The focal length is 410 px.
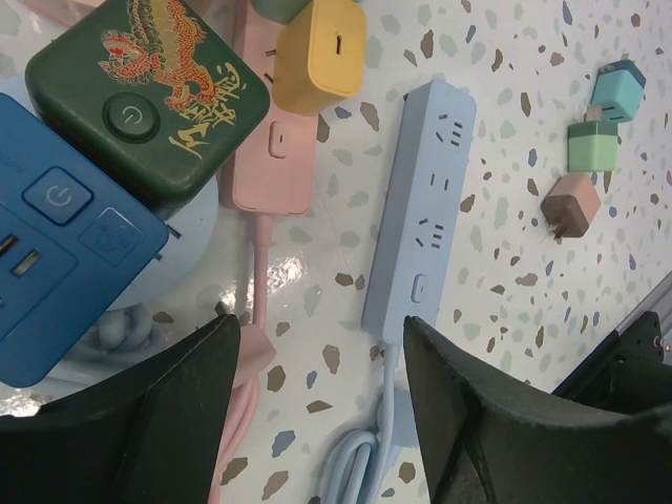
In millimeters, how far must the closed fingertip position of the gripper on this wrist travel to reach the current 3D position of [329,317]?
118

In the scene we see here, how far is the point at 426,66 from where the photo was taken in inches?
11.45

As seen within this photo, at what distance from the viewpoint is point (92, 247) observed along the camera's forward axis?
115mm

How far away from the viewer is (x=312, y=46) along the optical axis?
171mm

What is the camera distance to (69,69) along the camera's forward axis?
0.114 m

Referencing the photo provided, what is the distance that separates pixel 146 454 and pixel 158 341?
0.409 feet

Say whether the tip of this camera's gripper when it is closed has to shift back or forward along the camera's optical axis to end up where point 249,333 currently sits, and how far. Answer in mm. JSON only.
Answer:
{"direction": "forward", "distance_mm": 50}

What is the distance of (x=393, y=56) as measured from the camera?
0.276 m

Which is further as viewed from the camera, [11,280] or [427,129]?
[427,129]

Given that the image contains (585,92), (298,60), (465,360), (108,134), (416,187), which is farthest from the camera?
(585,92)

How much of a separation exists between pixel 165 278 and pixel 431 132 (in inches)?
7.13

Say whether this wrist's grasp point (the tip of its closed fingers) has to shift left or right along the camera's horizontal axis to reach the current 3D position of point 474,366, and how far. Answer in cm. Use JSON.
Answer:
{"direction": "right", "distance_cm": 3.9}

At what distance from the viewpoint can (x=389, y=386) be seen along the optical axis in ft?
0.904

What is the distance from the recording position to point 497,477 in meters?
0.062

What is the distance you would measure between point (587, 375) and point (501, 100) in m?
0.293

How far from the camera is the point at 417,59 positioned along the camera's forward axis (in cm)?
28.6

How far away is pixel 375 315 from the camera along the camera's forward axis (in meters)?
0.264

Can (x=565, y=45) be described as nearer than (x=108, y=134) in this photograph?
No

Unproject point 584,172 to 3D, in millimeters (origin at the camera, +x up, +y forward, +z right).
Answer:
(76, 374, 223)

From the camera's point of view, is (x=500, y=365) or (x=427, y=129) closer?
(x=427, y=129)

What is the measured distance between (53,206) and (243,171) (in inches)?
4.01

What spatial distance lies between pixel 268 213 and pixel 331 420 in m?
0.146

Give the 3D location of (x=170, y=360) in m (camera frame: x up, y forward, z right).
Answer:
(-0.026, 0.099, -0.042)

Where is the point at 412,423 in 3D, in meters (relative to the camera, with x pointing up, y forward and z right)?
(-0.119, 0.288, 0.049)

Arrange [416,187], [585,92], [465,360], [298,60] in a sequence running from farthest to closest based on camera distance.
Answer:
[585,92]
[416,187]
[298,60]
[465,360]

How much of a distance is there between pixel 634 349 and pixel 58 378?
530mm

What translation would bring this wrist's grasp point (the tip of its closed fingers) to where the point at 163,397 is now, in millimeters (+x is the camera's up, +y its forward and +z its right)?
(-5, -63, -29)
